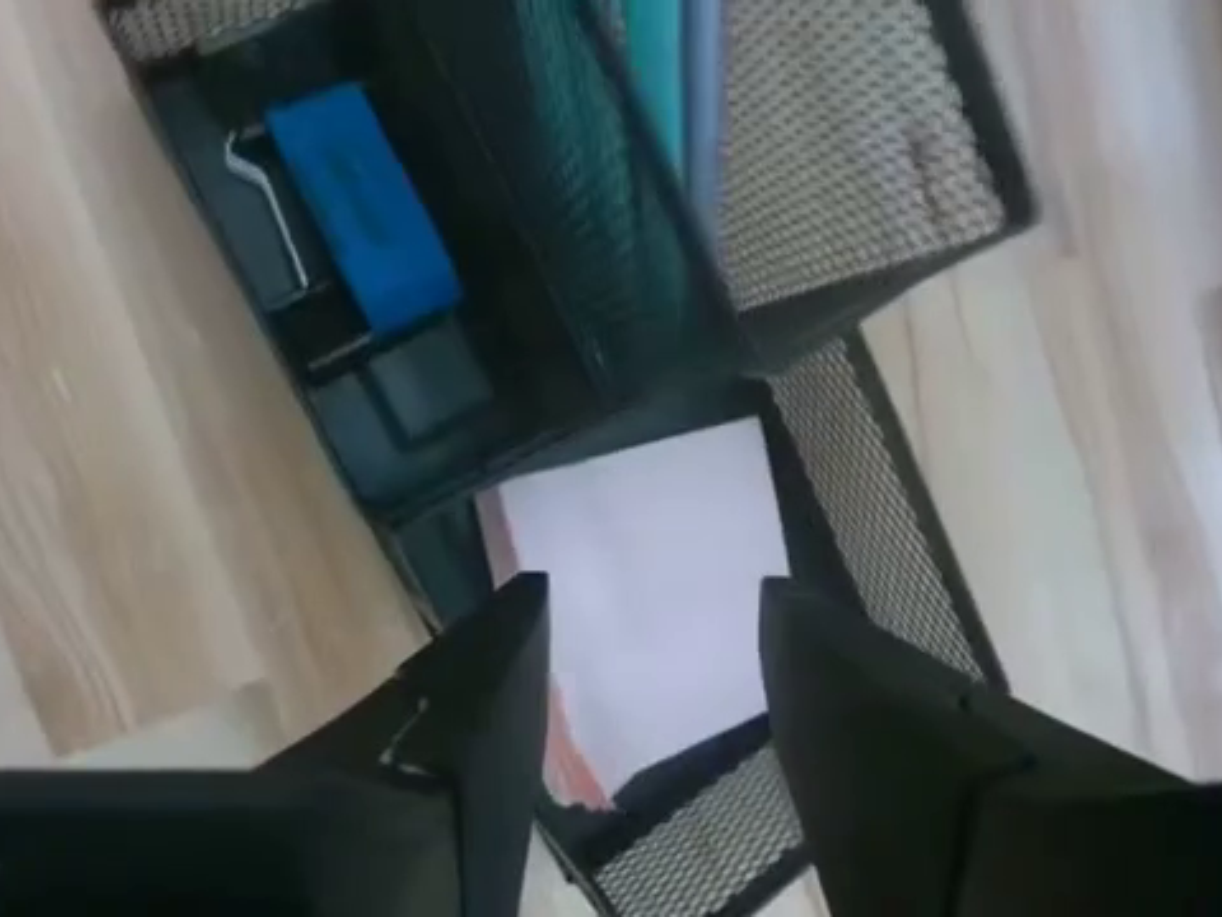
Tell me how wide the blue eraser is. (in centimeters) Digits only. 2.1
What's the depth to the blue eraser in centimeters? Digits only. 16.7
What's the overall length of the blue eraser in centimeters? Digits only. 5.0
